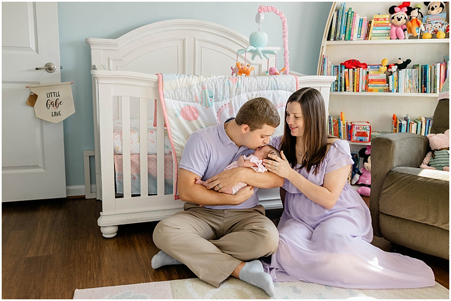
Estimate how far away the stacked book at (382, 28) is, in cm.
275.6
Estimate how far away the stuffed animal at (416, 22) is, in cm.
271.3
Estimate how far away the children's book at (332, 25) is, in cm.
276.9
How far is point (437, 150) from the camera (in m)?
1.888
